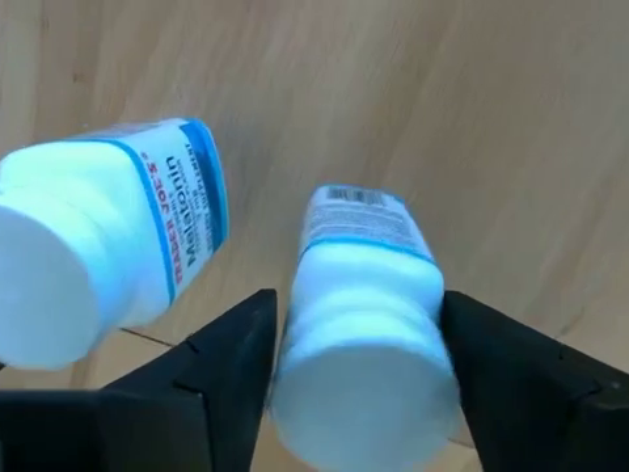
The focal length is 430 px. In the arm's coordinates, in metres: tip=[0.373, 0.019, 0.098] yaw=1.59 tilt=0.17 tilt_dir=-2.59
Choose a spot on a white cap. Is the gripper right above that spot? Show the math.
White cap: pixel (20, 266)
Going straight down, the gripper lands at: (361, 314)
Error right in the image ≈ -0.068 m
Error up in the image ≈ 0.019 m
Image right, in the arm's axes = (cos(yaw), sin(yaw)) = (cos(1.59), sin(1.59)) = (-0.019, 1.000)
Image up, in the arm's axes = (-sin(yaw), cos(yaw)) = (-1.000, -0.019)
Move = error right × image right + error up × image up = -0.068 × (-0.019, 1.000) + 0.019 × (-1.000, -0.019) = (-0.018, -0.068) m
Goal = tip + move = (0.373, 0.019) + (-0.018, -0.068) = (0.355, -0.049) m
Distance to move = √((-0.018)² + (-0.068)²) = 0.070 m
Lined up (within 0.02 m)? 0.070 ≥ 0.02, so no
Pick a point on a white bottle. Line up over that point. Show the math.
White bottle: pixel (70, 244)
Going straight down, the gripper lands at: (361, 314)
Error right in the image ≈ -0.057 m
Error up in the image ≈ 0.024 m
Image right, in the arm's axes = (cos(yaw), sin(yaw)) = (cos(1.59), sin(1.59)) = (-0.019, 1.000)
Image up, in the arm's axes = (-sin(yaw), cos(yaw)) = (-1.000, -0.019)
Move = error right × image right + error up × image up = -0.057 × (-0.019, 1.000) + 0.024 × (-1.000, -0.019) = (-0.023, -0.057) m
Goal = tip + move = (0.373, 0.019) + (-0.023, -0.057) = (0.350, -0.038) m
Distance to move = √((-0.023)² + (-0.057)²) = 0.061 m
Lined up already (within 0.02 m)? 0.061 ≥ 0.02, so no
